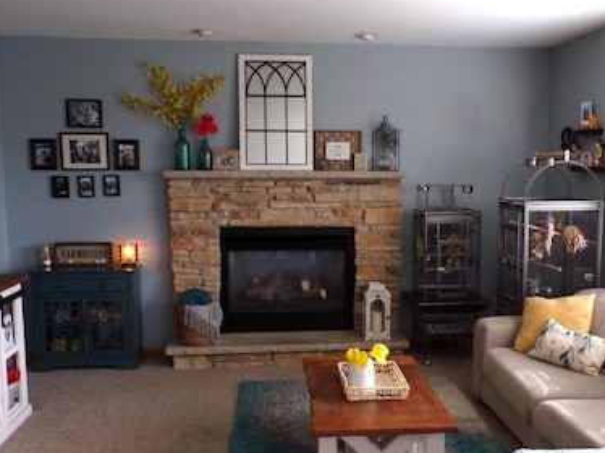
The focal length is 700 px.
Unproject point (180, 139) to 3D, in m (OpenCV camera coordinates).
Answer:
(-0.91, -0.65, 5.39)

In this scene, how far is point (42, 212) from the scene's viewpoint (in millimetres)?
5542

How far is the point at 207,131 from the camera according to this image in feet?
17.7

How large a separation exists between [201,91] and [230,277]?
1.45 m

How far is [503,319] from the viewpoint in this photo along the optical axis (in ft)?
14.2

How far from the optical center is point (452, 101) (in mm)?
5618

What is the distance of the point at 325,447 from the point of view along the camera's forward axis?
3.10m

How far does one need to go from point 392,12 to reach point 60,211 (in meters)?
2.95

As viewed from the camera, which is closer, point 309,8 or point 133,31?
point 309,8

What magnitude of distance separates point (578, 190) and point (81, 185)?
12.3ft

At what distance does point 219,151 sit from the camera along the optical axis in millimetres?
5496

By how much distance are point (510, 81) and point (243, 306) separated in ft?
9.25

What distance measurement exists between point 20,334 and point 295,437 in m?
1.77

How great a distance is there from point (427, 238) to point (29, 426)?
295 centimetres

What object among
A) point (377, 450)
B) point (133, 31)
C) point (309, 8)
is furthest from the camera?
point (133, 31)

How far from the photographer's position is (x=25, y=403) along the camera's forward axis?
4328mm

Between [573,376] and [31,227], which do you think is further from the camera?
[31,227]

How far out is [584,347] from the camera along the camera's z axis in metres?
3.72

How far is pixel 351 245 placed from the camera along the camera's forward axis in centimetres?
559

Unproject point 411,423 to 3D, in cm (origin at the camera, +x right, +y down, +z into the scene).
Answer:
(48, 87, 303)

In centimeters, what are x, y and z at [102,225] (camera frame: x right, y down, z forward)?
(-154, 0, 557)

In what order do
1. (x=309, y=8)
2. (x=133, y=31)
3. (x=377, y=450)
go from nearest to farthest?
(x=377, y=450)
(x=309, y=8)
(x=133, y=31)
